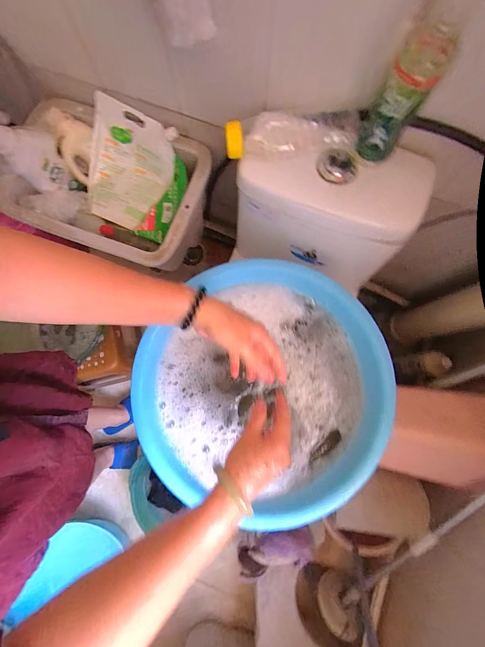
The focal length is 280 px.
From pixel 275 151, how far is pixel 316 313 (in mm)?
303

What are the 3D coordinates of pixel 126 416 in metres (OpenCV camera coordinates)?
(-0.411, 0.329, 0.996)

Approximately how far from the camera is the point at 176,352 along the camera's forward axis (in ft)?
1.803

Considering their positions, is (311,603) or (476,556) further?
(311,603)

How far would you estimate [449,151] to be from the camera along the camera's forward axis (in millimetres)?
549

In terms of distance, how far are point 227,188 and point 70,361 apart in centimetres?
67.8

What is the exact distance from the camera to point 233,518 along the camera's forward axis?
11.25 inches

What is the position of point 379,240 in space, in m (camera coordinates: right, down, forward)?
(0.258, -0.156, 0.531)

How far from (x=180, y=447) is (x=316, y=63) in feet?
2.631

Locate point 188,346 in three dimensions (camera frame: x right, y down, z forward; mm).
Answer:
(-105, 45, 551)

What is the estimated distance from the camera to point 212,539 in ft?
0.908

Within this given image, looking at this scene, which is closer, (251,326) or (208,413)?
(251,326)

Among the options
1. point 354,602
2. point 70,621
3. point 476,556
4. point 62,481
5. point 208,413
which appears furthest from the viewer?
point 354,602

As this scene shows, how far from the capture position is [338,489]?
0.462 metres

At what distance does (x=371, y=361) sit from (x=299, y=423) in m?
0.177

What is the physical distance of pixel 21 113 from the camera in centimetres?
79.3

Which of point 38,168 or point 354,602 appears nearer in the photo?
point 38,168

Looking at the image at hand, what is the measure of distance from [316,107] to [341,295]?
477 millimetres

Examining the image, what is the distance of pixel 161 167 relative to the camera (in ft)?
2.475

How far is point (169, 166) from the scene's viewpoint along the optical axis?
0.745 metres

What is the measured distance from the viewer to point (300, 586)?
996mm

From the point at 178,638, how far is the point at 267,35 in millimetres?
1565

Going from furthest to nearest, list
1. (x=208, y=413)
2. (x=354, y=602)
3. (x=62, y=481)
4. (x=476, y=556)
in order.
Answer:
(x=354, y=602), (x=476, y=556), (x=62, y=481), (x=208, y=413)
